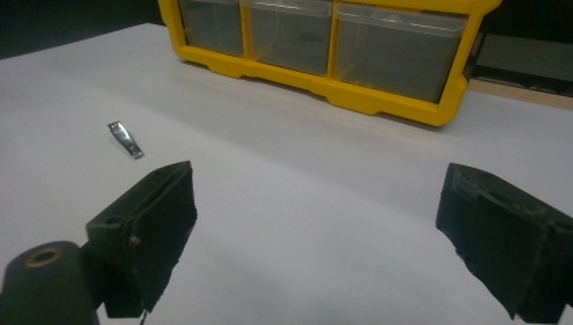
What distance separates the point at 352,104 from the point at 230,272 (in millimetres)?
225

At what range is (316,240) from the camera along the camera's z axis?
7.73 inches

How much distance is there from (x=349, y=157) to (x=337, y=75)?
0.115m

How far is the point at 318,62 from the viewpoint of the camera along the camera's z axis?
0.338 m

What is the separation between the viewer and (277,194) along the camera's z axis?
9.07 inches

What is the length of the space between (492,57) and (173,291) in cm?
194.8

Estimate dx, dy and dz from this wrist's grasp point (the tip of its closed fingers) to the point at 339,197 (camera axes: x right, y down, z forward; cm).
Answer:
(3.3, 2.1, 11.6)

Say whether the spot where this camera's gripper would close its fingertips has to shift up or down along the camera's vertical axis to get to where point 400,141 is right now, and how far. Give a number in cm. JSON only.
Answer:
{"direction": "up", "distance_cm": 2.6}

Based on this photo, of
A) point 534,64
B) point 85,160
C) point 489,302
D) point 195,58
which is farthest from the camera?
point 534,64

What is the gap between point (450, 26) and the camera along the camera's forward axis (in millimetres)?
244

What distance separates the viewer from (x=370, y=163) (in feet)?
0.850

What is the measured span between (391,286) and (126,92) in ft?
1.214

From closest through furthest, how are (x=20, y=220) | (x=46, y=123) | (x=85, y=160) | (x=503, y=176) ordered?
(x=20, y=220) < (x=503, y=176) < (x=85, y=160) < (x=46, y=123)

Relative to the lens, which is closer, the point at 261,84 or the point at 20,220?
the point at 20,220

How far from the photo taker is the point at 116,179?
24.6cm

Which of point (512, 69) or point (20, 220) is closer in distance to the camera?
point (20, 220)

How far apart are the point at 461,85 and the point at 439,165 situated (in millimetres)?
75

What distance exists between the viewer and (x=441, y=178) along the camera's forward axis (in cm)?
24.4

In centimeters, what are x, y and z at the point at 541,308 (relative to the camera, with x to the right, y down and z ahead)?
(5.5, 3.1, 6.3)

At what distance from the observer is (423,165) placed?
25.6 centimetres

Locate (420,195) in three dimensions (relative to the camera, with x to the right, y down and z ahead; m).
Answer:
(0.105, 0.026, 0.228)

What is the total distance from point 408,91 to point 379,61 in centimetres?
4.3

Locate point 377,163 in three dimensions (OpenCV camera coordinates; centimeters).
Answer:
(8.1, 0.1, 25.9)

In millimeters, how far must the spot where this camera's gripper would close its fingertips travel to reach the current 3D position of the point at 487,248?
59

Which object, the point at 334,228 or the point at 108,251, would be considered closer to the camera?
the point at 108,251

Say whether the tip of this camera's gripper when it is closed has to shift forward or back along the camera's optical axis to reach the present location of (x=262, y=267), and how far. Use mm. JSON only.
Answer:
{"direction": "forward", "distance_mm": 69}

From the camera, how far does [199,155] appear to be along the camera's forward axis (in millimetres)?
270
